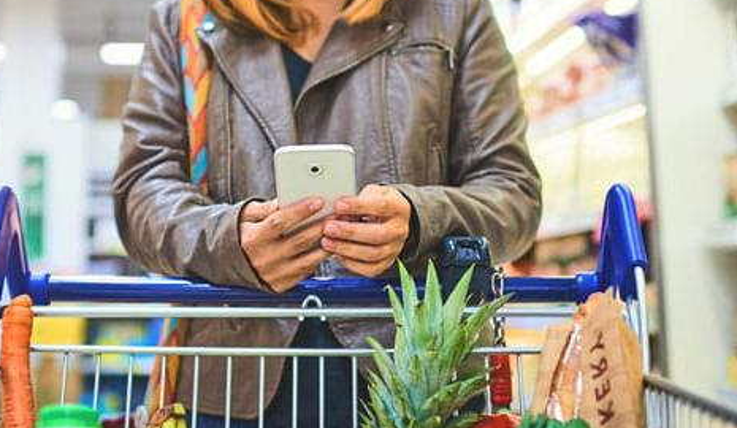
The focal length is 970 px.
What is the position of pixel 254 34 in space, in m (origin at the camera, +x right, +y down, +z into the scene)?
(-0.16, -0.26, 1.37)

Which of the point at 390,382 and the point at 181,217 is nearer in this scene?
the point at 390,382

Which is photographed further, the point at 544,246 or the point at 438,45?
the point at 544,246

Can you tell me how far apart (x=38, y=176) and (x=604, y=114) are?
21.2ft

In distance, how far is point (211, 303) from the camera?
1190 millimetres

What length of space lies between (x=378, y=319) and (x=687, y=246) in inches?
68.8

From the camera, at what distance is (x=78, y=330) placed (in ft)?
21.7

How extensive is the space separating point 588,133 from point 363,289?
272cm

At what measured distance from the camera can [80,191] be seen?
8712 millimetres

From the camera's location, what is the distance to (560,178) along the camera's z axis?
393cm

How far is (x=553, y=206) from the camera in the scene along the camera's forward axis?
3.98 m

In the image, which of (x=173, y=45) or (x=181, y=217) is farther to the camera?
(x=173, y=45)

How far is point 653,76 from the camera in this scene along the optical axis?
2.80 meters

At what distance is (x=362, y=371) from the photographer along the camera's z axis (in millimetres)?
1255

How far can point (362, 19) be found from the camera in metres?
1.34

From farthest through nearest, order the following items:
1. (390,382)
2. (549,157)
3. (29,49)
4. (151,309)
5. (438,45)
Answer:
(29,49) → (549,157) → (438,45) → (151,309) → (390,382)

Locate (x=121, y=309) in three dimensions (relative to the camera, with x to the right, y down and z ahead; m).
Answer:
(-0.27, 0.10, 1.04)

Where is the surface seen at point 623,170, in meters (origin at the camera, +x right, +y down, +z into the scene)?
(0.87, -0.15, 3.40)

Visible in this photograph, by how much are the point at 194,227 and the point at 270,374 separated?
23 cm

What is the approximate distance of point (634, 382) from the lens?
0.87 m

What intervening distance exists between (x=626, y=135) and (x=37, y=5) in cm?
699

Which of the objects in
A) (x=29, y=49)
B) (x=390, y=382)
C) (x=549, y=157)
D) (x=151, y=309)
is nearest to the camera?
(x=390, y=382)

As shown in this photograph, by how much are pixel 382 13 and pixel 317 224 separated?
1.48 ft
